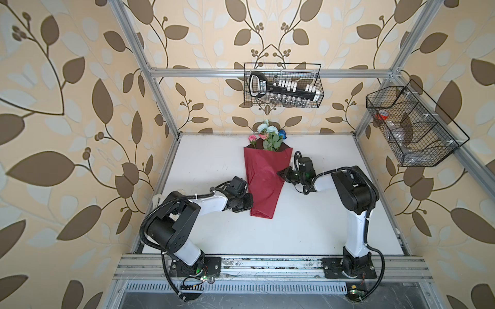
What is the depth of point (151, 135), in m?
0.99
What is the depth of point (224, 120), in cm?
119.1
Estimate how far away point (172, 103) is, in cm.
110.4
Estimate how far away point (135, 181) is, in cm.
88.3
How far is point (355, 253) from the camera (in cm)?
63.2
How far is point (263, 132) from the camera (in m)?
1.18
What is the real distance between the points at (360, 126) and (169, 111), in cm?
118.1
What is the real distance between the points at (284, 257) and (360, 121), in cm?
91.9
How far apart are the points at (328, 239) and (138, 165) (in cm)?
93.2
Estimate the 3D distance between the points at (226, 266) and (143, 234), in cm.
44.4
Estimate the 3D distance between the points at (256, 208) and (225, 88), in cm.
64.4
